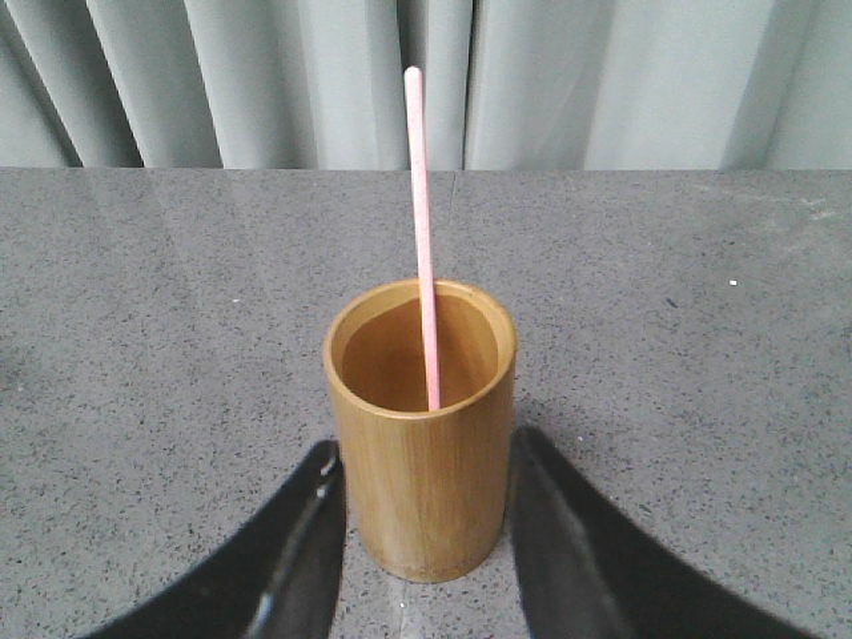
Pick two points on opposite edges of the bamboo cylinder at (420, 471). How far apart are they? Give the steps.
Physical size ≈ 12.3 cm
Edge pixels: (420, 326), (420, 581)
Size in the image = 581 - 326 = 255 px
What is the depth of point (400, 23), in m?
0.574
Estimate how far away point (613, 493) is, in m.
0.359
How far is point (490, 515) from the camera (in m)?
0.310
